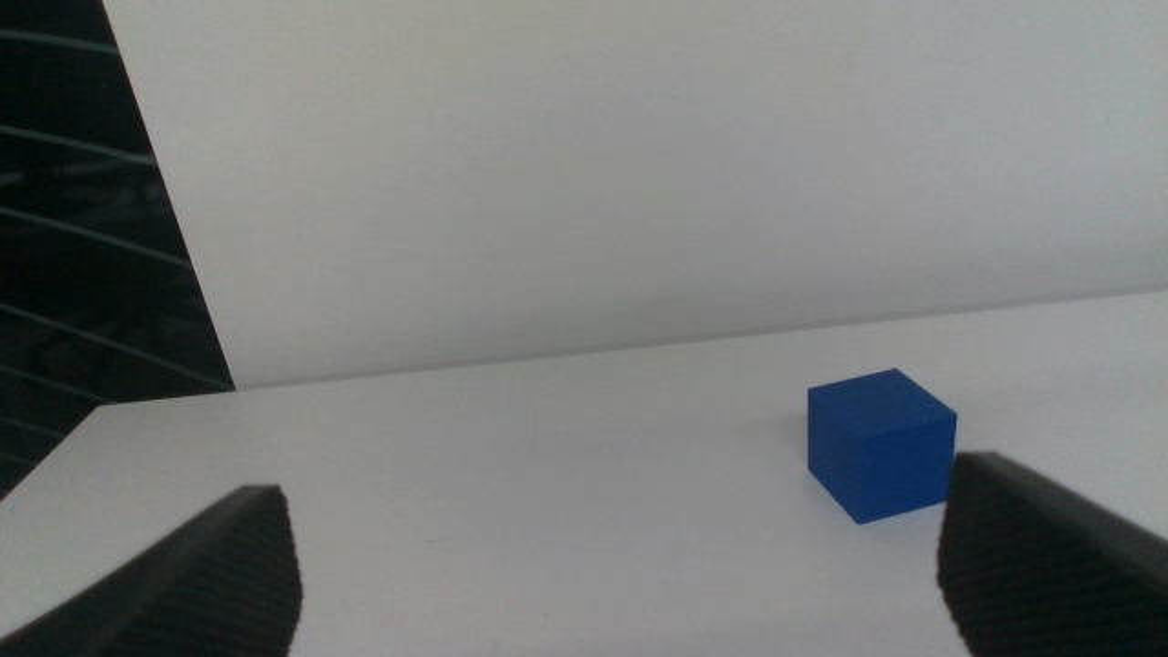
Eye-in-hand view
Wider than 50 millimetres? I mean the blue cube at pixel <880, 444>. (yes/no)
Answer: Yes.
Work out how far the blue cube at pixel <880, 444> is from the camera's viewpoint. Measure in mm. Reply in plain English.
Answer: About 386 millimetres from the camera.
